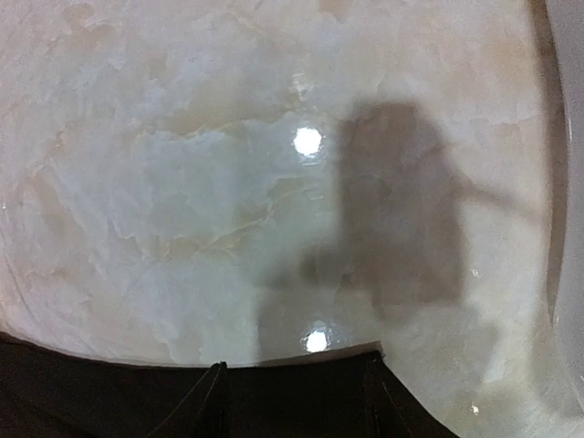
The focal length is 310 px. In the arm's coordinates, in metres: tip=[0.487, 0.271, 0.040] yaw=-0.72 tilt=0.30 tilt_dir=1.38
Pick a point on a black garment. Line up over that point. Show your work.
Black garment: pixel (56, 394)
Where the gripper would land: (308, 330)
Error right in the picture ≈ -0.207 m
Error up in the picture ≈ -0.101 m
Picture right, in the arm's axes = (cos(yaw), sin(yaw)) = (cos(-0.72), sin(-0.72)) = (0.752, -0.659)
Picture up, in the arm's axes = (-sin(yaw), cos(yaw)) = (0.659, 0.752)
Move = error right × picture right + error up × picture up = -0.207 × (0.752, -0.659) + (-0.101) × (0.659, 0.752) = (-0.222, 0.060) m
Target = tip + move = (0.487, 0.271) + (-0.222, 0.060) = (0.265, 0.331) m
Distance to move = √((-0.222)² + 0.060²) = 0.230 m
Already lined up (within 0.02 m)? 0.230 ≥ 0.02, so no
